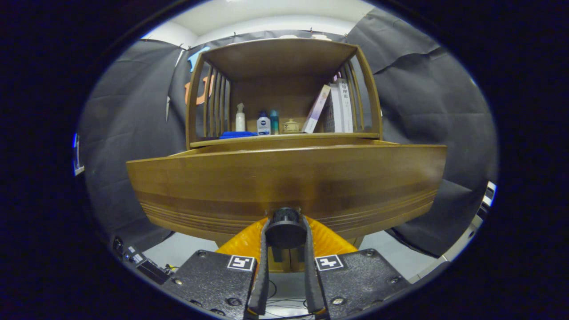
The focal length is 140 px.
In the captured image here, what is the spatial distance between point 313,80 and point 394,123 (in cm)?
59.8

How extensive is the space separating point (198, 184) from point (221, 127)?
0.497 metres

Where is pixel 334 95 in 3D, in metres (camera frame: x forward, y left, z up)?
(0.482, -0.178, 0.297)

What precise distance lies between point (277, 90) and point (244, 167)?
0.641m

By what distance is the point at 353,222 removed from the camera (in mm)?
152

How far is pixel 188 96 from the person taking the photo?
0.295m

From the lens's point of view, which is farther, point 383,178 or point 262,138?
point 262,138

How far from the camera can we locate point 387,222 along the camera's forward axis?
0.155 meters

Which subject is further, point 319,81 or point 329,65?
point 319,81

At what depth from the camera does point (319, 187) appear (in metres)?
0.142

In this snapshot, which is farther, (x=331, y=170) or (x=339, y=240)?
(x=331, y=170)

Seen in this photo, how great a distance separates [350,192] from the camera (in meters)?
0.145

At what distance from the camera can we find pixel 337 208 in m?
0.148

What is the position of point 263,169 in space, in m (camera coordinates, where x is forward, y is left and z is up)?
(0.136, 0.024, -0.008)

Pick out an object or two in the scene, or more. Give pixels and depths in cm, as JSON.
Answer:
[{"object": "knob", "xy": [285, 227], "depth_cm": 10.4}, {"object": "drawer", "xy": [284, 186], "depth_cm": 14.0}]

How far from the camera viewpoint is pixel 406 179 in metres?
0.147

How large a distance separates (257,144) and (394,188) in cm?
31.4

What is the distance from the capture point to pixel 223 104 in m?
0.543
